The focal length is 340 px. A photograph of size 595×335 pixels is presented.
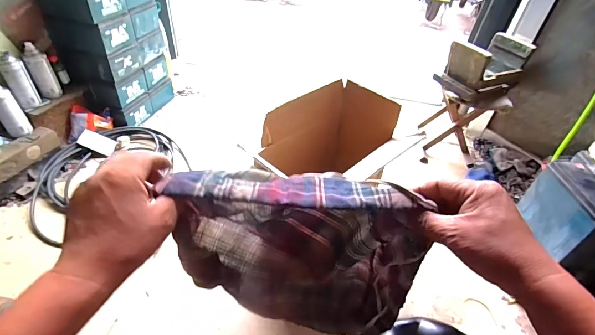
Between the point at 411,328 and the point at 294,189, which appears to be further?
the point at 411,328

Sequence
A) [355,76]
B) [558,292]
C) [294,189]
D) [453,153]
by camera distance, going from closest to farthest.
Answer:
[558,292] → [294,189] → [453,153] → [355,76]

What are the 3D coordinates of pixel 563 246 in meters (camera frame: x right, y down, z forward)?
(0.591, 0.175, 0.742)

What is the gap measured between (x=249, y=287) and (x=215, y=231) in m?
0.135

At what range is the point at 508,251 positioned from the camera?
11.29 inches

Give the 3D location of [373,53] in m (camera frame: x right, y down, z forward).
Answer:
(0.520, -0.774, 2.332)

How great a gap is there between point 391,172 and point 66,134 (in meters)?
1.179

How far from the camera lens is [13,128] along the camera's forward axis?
1.035 meters

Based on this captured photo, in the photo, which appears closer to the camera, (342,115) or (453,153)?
(342,115)

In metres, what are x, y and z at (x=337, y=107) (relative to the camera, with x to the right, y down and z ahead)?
(0.104, -0.156, 0.880)

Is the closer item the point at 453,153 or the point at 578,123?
the point at 578,123

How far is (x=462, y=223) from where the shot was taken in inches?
12.59

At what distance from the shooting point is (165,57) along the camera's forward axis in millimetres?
1434

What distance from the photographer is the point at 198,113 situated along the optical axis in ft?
4.849

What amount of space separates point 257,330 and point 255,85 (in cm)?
121.3

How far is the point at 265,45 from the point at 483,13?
1404 mm

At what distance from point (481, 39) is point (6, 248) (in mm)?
1765

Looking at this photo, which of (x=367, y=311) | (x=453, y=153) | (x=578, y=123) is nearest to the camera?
(x=367, y=311)

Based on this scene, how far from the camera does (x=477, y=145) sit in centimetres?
136.7

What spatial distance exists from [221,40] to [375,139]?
185.0 centimetres

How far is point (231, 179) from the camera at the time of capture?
36.0 cm

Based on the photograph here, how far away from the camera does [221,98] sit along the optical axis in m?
1.578

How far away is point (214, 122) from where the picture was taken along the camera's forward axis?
144.9 cm
